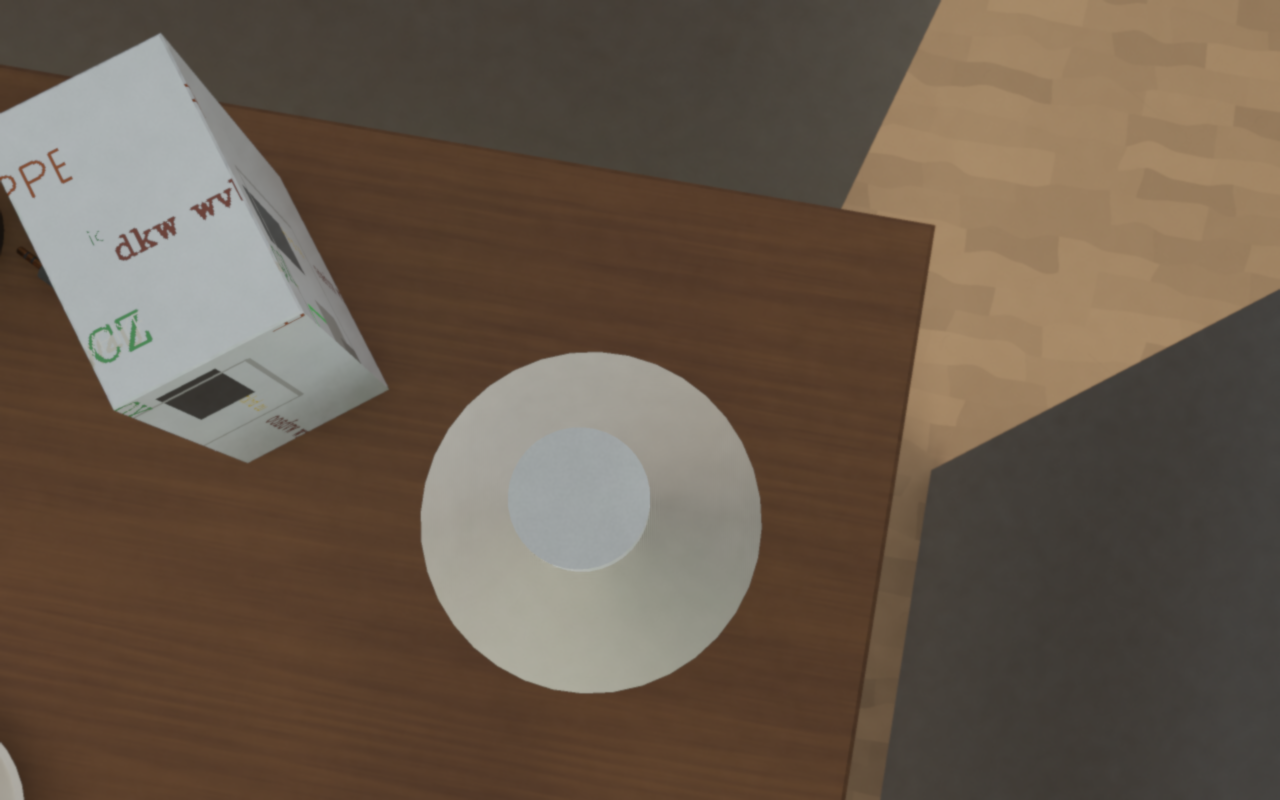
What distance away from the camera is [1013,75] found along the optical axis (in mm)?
1632

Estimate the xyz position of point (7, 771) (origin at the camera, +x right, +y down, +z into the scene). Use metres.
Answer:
(-0.242, 0.142, 0.625)

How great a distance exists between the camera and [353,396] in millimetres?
639

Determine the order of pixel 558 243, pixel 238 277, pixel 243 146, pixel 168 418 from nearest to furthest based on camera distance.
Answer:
pixel 238 277 < pixel 168 418 < pixel 243 146 < pixel 558 243

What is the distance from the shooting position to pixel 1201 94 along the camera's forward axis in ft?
5.34

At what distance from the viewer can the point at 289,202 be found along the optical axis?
0.65 m

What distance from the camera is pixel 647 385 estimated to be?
41.1 cm

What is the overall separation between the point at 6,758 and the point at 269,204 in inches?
9.45

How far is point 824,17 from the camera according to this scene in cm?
93.3

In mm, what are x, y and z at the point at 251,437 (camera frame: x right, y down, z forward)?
(-147, 14, 617)

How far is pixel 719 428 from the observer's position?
16.43 inches

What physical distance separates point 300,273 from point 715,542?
0.704ft

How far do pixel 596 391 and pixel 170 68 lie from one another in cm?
19.8

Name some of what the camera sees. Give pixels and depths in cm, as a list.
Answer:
- bottle (591,522): 34.3 cm

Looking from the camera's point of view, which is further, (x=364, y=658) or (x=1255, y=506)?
(x=1255, y=506)

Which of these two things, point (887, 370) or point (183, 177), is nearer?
point (183, 177)

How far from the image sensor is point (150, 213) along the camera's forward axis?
498 mm

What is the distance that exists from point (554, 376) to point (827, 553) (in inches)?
10.49
